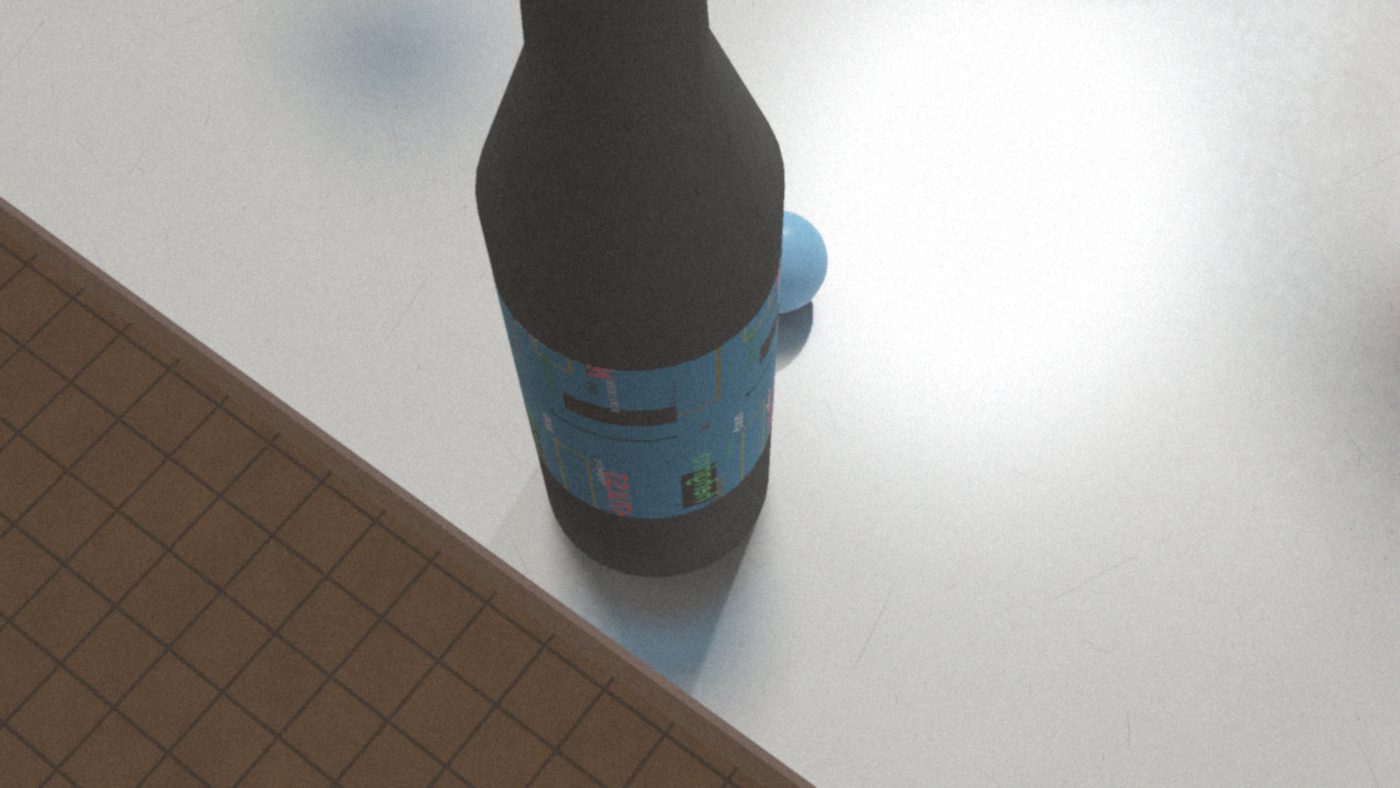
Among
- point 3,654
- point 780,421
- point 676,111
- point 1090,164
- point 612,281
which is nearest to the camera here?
point 676,111

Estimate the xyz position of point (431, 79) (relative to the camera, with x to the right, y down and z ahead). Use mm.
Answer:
(-82, -96, 498)

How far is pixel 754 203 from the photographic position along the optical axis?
300 mm

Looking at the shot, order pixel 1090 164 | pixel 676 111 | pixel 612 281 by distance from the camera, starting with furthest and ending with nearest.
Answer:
pixel 1090 164 > pixel 612 281 > pixel 676 111

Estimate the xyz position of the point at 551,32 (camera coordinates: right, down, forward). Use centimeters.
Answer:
(-2.3, -5.7, 25.7)

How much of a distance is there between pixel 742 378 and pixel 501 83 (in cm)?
19.2

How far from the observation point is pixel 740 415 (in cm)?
35.8

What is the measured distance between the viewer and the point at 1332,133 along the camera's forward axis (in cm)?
48.4

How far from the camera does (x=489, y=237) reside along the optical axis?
0.31m

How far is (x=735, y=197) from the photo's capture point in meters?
0.29

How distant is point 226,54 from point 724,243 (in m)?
0.27

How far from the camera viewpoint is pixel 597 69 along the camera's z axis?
26.0 centimetres

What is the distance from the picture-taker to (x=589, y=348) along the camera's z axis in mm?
314

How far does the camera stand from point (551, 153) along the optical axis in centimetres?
28.0

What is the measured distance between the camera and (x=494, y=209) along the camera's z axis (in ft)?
0.99

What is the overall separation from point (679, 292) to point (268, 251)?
21.1cm

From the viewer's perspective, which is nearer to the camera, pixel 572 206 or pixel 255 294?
pixel 572 206

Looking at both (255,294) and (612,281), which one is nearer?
(612,281)

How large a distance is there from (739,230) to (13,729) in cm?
111.7

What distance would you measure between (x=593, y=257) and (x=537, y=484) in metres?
0.15

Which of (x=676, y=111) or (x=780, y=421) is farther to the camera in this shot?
(x=780, y=421)

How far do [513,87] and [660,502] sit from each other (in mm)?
125

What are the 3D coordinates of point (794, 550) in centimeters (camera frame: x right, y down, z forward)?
(2.5, 4.1, 42.6)
